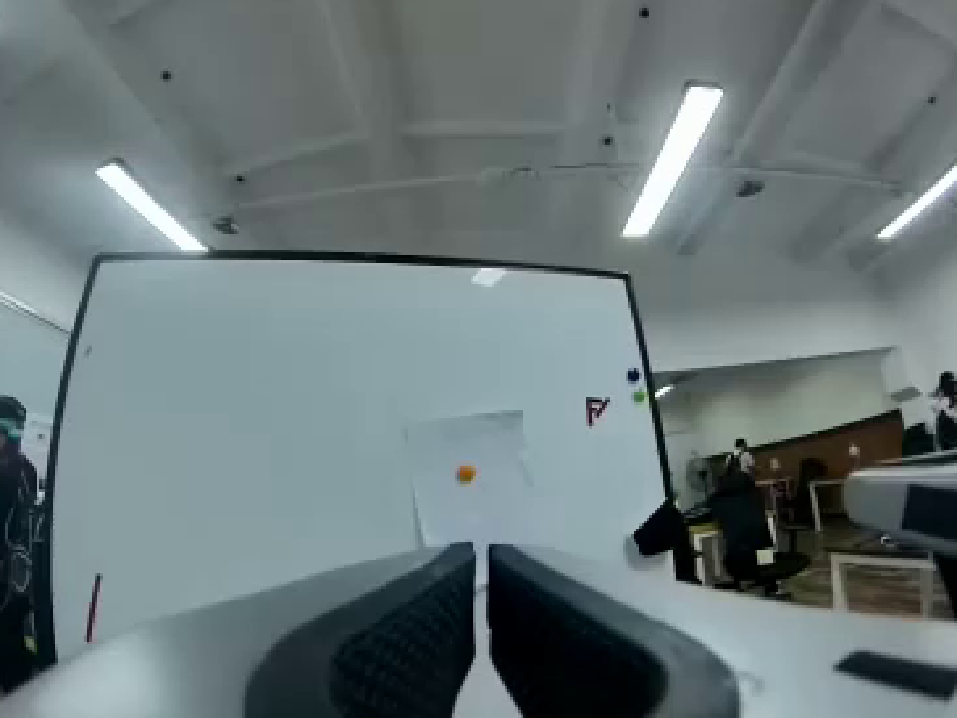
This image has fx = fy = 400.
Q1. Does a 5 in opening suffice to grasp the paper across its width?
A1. no

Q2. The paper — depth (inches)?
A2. 27.2

